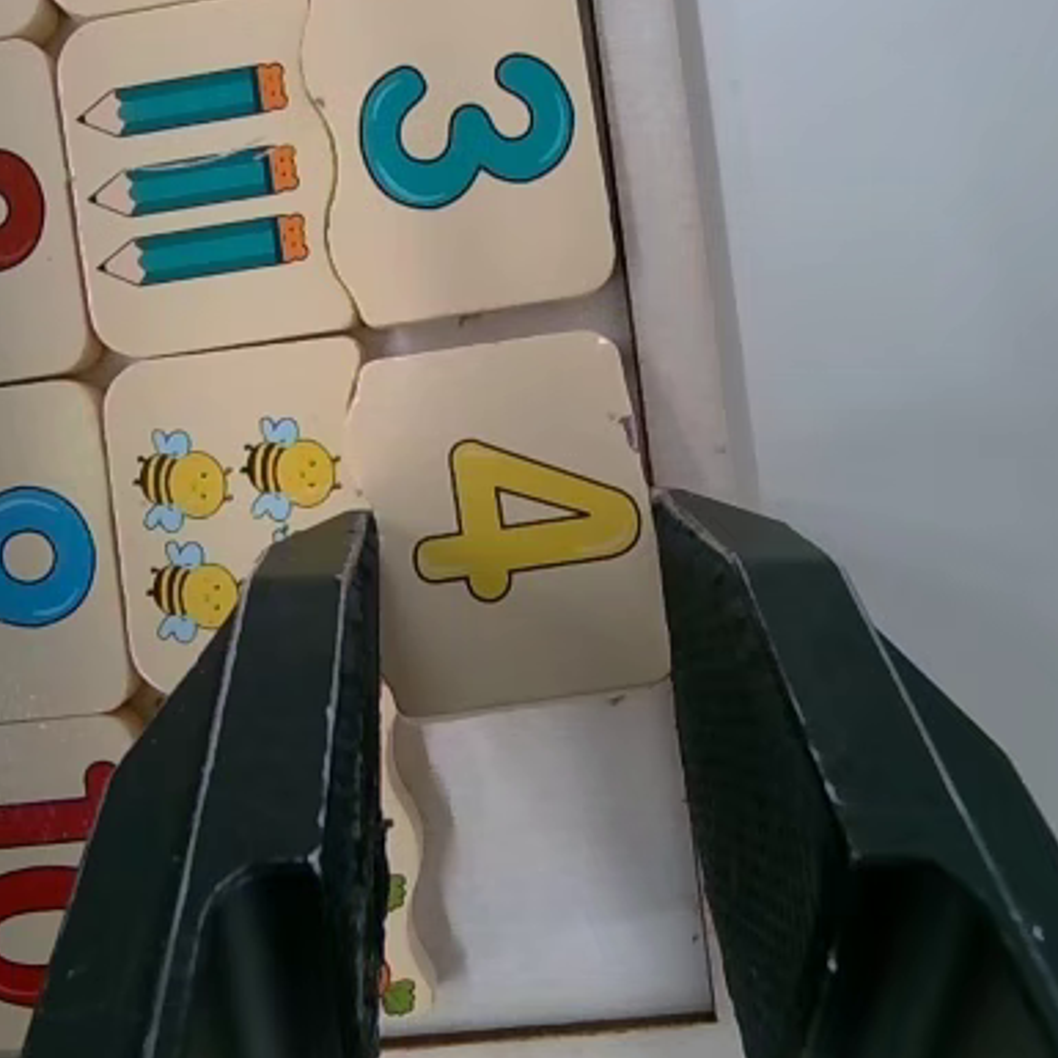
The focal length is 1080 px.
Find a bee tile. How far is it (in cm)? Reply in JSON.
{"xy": [218, 520], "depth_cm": 11.1}
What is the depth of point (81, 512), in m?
0.112
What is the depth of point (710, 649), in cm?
8.8
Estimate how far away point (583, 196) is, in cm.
10.6
